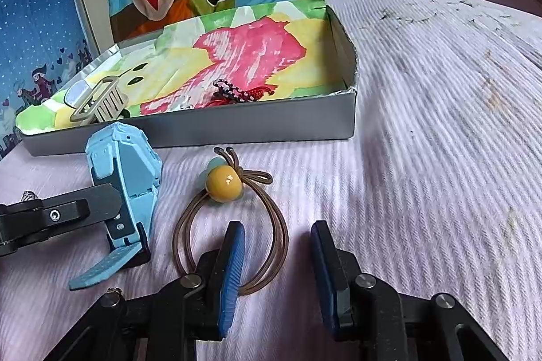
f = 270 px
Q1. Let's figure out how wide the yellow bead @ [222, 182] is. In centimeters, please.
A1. approximately 1.7 centimetres

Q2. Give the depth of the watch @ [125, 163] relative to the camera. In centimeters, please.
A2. approximately 13.5 centimetres

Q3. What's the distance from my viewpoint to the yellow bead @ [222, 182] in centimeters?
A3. approximately 12.4 centimetres

